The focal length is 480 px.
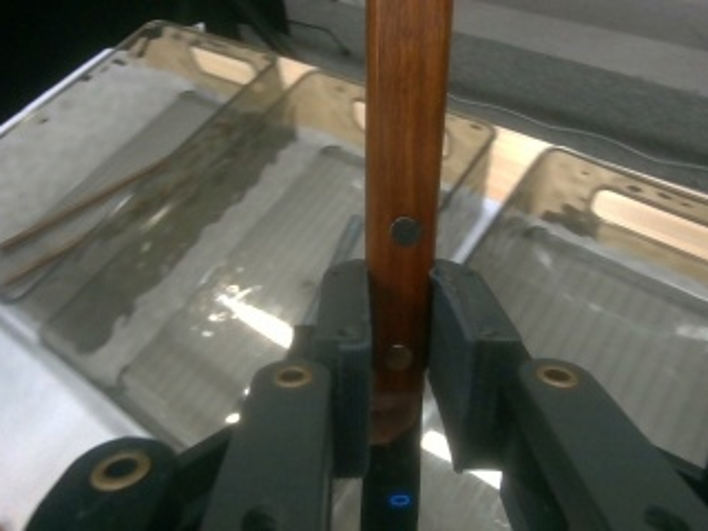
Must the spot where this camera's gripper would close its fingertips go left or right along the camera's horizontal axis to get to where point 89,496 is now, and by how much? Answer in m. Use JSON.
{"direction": "left", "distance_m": 0.037}

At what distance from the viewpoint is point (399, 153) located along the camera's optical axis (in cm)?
7.8

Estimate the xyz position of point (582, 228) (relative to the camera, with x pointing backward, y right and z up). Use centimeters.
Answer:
(-33.1, 15.8, 2.5)

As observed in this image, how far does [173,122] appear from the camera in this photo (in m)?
0.47

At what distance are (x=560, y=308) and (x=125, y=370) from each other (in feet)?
0.98

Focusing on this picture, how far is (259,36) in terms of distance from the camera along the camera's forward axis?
1.52 meters

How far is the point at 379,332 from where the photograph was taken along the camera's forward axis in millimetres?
88

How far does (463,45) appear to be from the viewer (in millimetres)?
1648

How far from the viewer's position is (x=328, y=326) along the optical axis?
0.07 meters

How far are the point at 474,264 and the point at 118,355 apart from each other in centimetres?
25.2

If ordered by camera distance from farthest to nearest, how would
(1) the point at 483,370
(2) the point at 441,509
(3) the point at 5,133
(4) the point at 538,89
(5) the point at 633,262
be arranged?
(4) the point at 538,89 > (3) the point at 5,133 > (5) the point at 633,262 > (2) the point at 441,509 > (1) the point at 483,370

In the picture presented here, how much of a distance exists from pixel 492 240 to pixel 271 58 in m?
0.24

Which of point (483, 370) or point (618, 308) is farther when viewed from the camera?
point (618, 308)

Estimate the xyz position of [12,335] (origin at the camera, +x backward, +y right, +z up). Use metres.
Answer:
(-0.361, -0.258, -0.053)

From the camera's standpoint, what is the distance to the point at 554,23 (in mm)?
1603

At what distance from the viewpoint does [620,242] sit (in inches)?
12.54

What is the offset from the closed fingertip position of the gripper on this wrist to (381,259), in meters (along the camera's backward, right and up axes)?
(0.029, -0.004, 0.008)

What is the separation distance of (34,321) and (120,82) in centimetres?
25.0

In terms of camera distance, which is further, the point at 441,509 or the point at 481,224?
the point at 481,224

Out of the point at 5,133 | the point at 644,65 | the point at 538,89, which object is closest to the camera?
the point at 5,133

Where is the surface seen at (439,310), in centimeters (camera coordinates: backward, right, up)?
(-8.4, 1.5, -0.8)

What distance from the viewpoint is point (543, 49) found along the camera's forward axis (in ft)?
4.99

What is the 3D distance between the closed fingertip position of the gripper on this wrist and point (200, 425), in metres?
0.24

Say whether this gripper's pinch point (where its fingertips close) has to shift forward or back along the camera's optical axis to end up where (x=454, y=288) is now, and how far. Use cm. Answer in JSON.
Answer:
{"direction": "back", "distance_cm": 3.0}

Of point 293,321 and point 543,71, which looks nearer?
point 293,321

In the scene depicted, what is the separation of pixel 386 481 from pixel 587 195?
27.0 centimetres

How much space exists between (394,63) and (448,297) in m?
0.04
